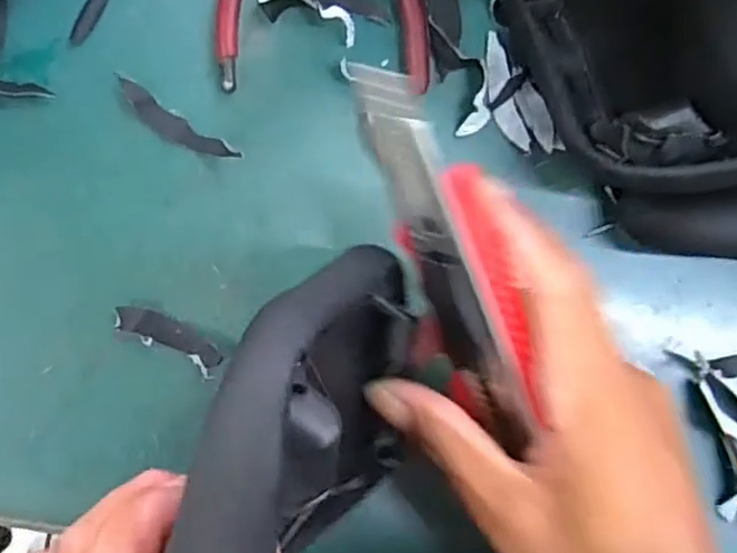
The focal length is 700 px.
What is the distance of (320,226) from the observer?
0.282m

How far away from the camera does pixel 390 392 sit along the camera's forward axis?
24.0 cm

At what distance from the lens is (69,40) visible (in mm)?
263

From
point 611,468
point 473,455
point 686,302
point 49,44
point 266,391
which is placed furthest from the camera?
point 686,302

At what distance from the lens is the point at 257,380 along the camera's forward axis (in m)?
0.155

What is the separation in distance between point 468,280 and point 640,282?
0.398 ft

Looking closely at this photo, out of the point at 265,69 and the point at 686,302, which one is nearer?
the point at 265,69

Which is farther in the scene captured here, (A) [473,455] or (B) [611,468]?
(A) [473,455]

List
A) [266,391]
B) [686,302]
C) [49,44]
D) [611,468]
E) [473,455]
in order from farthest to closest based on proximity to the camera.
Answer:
[686,302] → [49,44] → [473,455] → [611,468] → [266,391]

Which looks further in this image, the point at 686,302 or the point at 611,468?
the point at 686,302

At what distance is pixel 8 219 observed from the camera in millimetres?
261

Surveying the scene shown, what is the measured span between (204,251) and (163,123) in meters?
0.054

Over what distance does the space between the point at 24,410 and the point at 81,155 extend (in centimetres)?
10.5

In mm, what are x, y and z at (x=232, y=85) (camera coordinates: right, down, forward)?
(-56, -77, 270)

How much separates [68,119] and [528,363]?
193 millimetres

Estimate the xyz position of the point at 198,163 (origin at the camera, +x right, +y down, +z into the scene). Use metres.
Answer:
(-0.069, -0.046, 0.272)

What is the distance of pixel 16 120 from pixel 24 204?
0.112 ft

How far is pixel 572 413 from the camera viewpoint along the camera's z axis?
206mm

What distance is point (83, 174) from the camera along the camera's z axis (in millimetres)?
264

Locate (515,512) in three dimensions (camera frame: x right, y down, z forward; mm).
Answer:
(40, 66, 215)

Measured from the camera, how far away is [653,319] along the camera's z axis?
1.019 ft

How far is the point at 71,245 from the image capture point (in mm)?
266

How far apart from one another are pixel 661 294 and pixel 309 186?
0.151 meters
